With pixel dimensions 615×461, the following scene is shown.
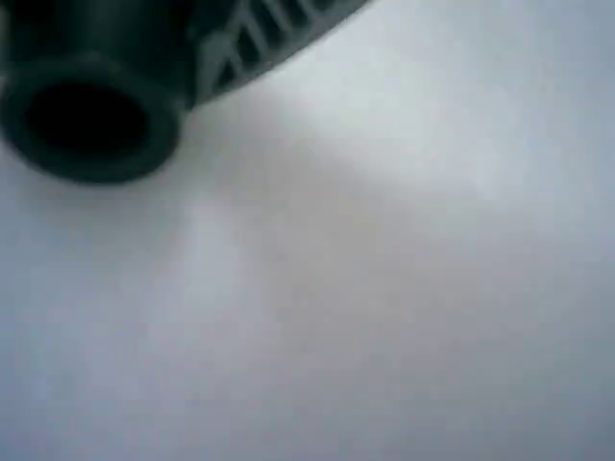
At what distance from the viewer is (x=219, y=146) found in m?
0.12

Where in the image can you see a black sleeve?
(91, 119)

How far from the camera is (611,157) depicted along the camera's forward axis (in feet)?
0.38
